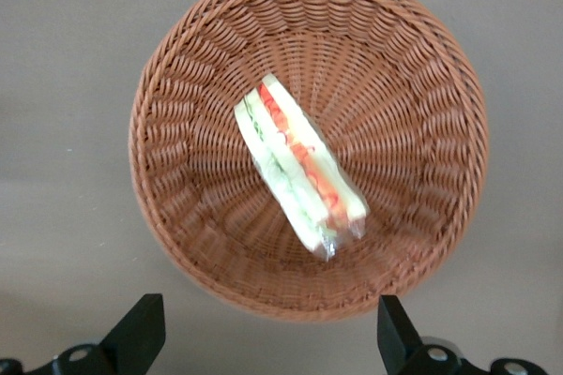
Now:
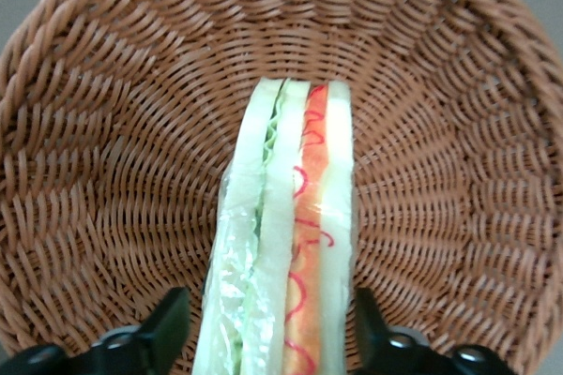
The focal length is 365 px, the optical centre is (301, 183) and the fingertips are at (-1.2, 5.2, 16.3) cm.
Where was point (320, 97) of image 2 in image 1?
[264, 90]
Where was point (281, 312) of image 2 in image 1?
[312, 189]
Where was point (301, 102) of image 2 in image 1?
[259, 101]
